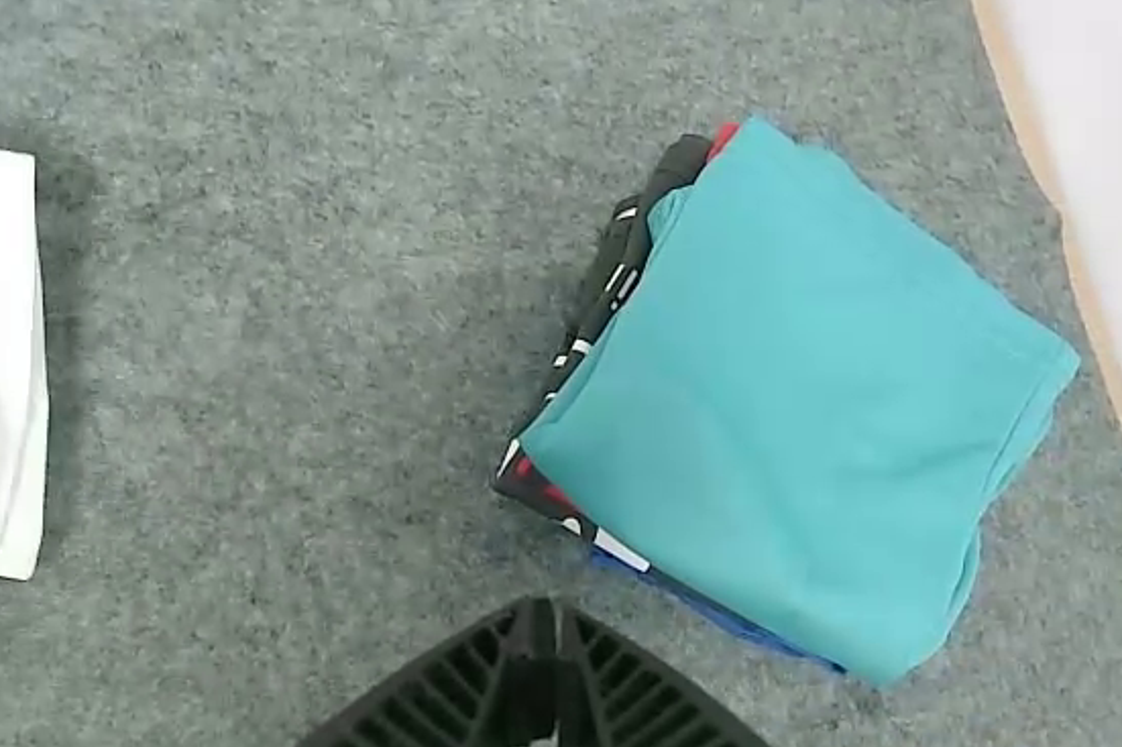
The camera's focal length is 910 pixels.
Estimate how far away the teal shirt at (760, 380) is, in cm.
32.7
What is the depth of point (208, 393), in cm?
30.5
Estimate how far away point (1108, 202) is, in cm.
47.2
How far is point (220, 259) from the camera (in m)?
0.316
